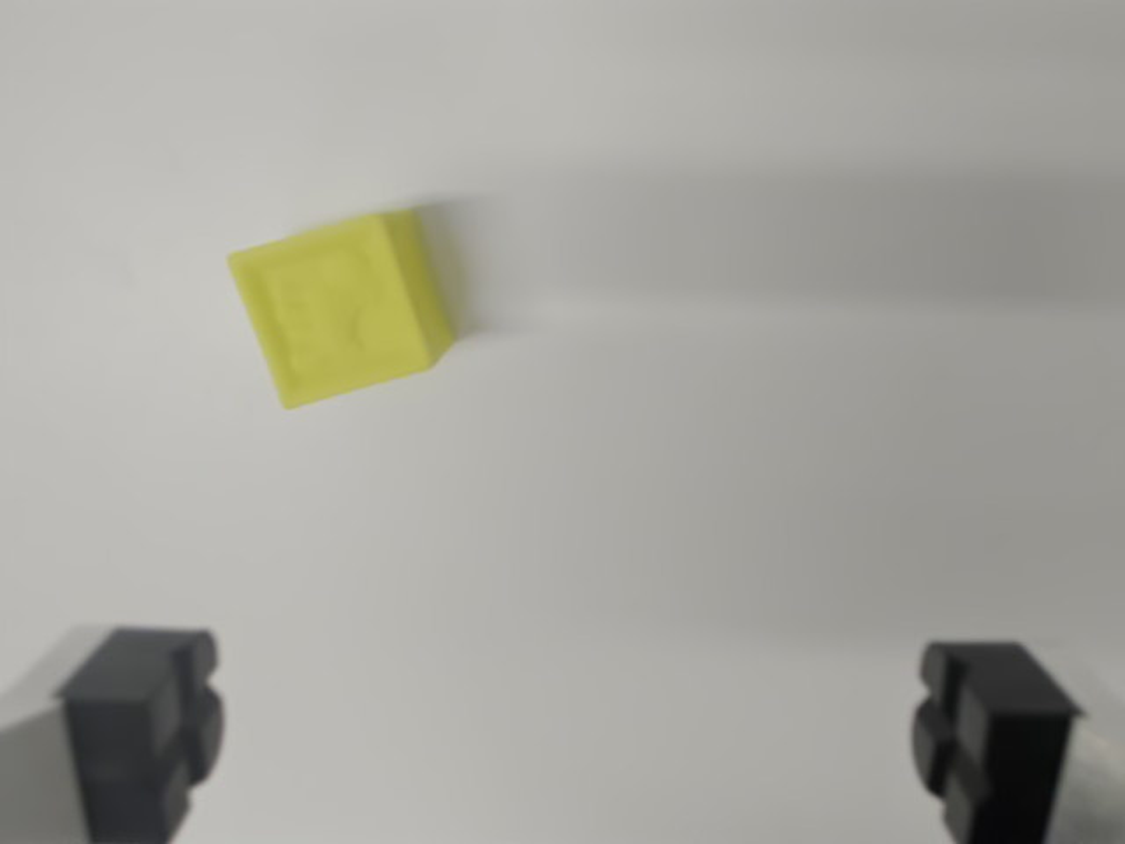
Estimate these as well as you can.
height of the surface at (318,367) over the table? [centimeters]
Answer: 5.1
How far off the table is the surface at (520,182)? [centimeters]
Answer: 0.0
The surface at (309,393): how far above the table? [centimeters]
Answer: 5.2
